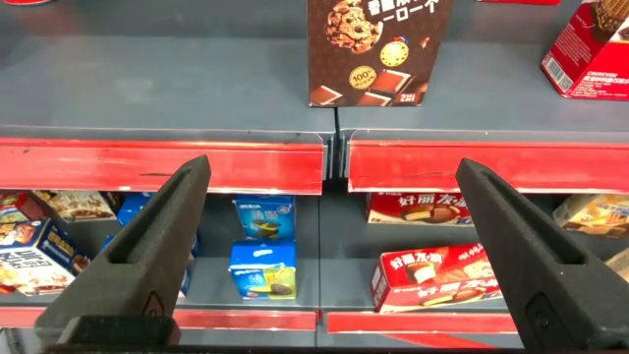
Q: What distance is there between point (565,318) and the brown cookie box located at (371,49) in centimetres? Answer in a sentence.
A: My estimate is 18.9cm.
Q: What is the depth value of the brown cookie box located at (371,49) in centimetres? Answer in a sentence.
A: It's about 21.9cm away.
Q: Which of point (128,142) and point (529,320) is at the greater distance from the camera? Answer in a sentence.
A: Point (128,142) is farther.
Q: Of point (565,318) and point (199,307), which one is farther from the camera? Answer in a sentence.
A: I think point (199,307).
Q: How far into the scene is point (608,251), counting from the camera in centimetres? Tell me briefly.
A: Looks like 60.5cm.
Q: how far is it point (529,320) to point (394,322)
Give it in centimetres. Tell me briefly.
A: 51.3cm
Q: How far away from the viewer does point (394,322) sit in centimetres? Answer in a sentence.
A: It's roughly 54.3cm from the lens.
